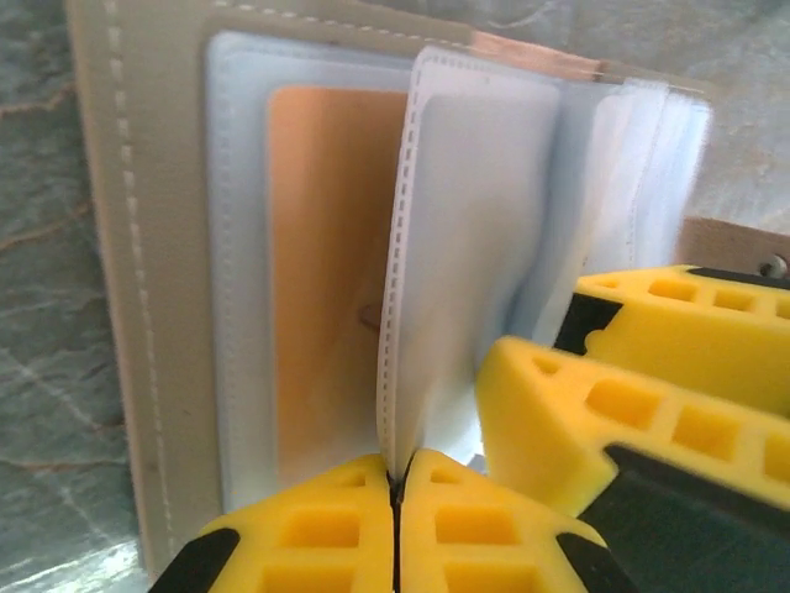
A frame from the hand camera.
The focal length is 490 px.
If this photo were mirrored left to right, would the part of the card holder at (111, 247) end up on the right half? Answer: yes
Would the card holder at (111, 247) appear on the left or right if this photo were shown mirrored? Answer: right
